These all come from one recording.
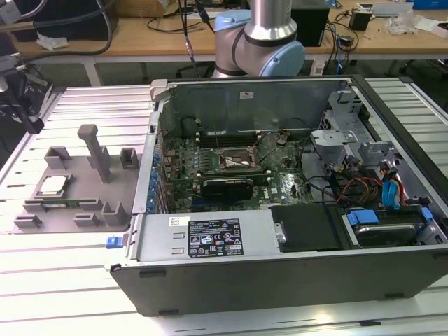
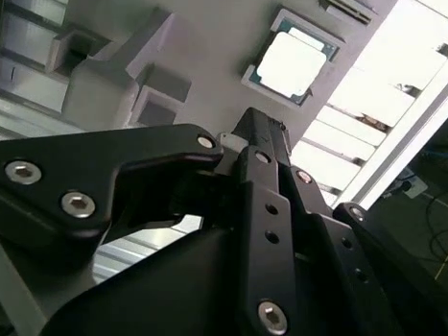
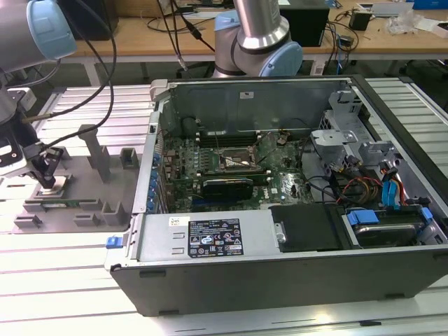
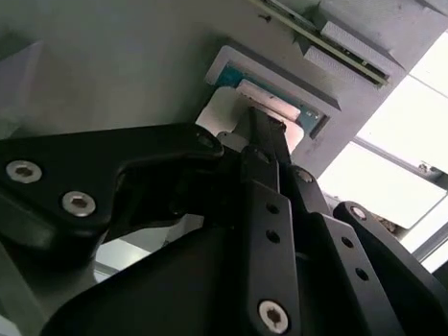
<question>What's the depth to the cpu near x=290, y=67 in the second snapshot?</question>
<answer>around 28.6 cm</answer>
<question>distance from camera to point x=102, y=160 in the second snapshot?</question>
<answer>around 8.7 cm</answer>
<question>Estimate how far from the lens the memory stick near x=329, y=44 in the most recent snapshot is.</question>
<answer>around 12.8 cm</answer>
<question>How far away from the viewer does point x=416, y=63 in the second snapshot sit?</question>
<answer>around 30.0 cm</answer>
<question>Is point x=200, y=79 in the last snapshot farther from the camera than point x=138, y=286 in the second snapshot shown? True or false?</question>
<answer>true</answer>
